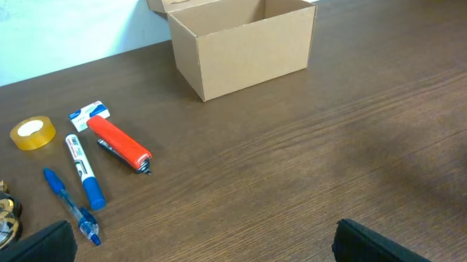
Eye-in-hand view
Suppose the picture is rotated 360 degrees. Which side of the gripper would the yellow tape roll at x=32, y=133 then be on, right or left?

Left.

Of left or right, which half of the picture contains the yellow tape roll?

Left.

